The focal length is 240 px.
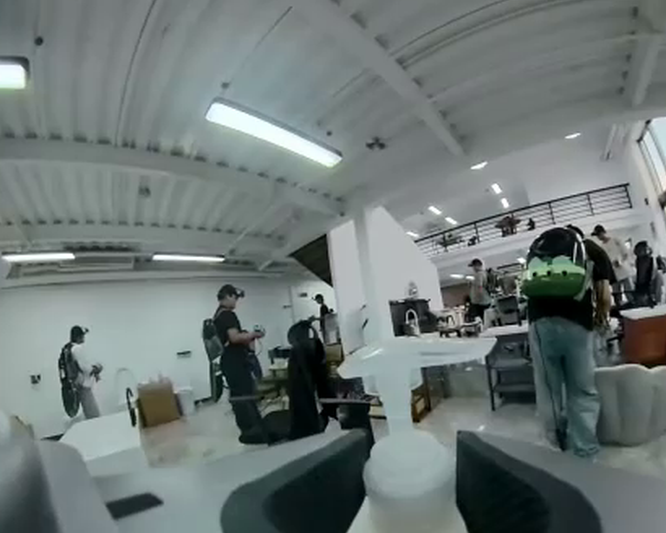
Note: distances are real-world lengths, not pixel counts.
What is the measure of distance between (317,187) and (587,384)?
3.551 metres

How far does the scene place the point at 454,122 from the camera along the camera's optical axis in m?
2.225

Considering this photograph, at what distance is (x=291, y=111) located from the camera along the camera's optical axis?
2.154 metres

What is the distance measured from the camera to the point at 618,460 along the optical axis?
0.467m

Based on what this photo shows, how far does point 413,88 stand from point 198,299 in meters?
4.958

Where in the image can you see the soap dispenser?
[408,522]

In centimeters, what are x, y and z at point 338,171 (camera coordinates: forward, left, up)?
(312.9, -3.6, 119.3)

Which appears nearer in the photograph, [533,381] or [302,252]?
[533,381]

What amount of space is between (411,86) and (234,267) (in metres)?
4.584

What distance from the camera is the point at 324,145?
7.182ft

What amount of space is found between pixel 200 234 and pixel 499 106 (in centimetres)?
444.4

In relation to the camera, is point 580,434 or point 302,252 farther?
point 302,252

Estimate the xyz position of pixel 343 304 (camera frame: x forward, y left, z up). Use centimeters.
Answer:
(391.9, -15.5, -60.1)

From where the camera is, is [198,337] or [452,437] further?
[198,337]

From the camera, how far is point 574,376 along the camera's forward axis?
77.2cm

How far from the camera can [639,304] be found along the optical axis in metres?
1.174

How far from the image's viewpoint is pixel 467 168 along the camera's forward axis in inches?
96.31

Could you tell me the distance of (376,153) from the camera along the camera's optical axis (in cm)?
280.1
